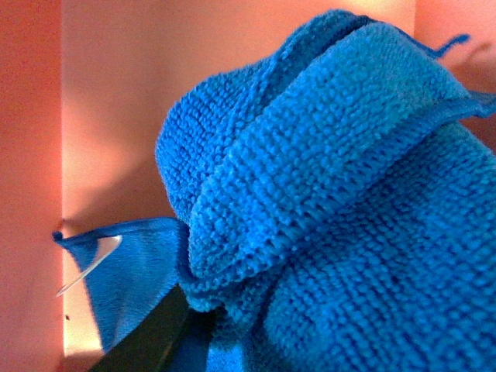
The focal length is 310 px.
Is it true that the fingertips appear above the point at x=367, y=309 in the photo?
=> yes
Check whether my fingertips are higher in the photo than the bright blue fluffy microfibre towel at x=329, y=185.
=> no
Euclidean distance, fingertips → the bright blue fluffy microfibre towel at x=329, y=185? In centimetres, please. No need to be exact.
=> 5 cm
